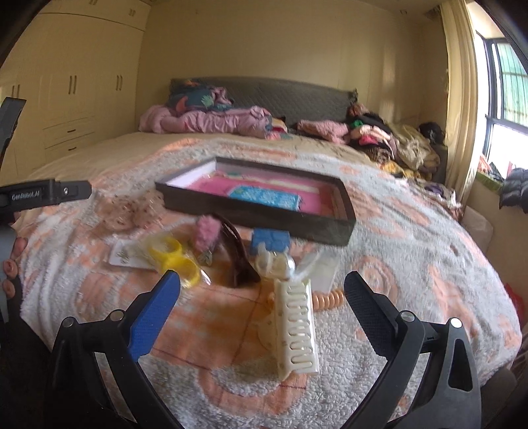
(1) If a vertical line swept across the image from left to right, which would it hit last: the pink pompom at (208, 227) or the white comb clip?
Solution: The white comb clip
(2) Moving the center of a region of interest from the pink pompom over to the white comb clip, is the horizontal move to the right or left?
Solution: Right
